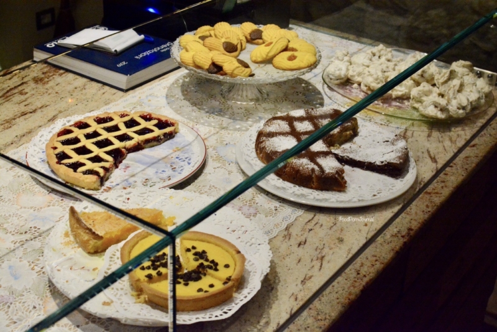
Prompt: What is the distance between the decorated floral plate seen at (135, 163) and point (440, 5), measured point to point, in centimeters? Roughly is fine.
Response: 75 centimeters

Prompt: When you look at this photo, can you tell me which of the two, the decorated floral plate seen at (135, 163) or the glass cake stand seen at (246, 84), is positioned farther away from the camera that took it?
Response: the glass cake stand

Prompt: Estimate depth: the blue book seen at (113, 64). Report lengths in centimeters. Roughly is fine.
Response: 165 centimeters

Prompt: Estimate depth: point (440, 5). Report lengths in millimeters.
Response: 1656 millimeters

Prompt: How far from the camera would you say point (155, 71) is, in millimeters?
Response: 1691 millimeters

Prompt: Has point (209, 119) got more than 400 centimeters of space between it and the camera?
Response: no

